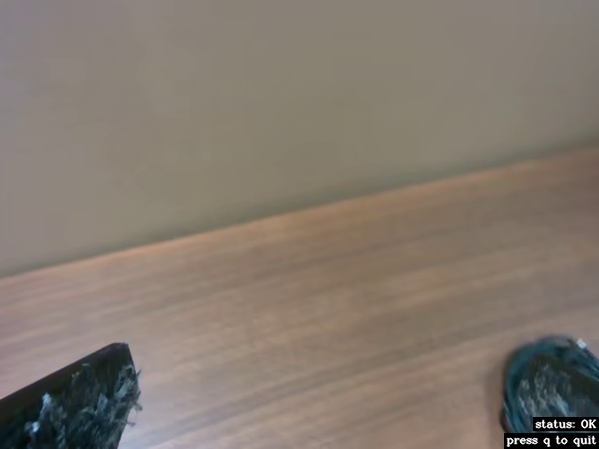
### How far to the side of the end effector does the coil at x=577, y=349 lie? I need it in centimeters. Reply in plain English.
Compared with the fingertips, the coil at x=577, y=349 sits off to the side by 22.5 cm right.

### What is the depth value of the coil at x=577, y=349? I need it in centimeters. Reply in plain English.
The camera is separated from the coil at x=577, y=349 by 37.0 cm.

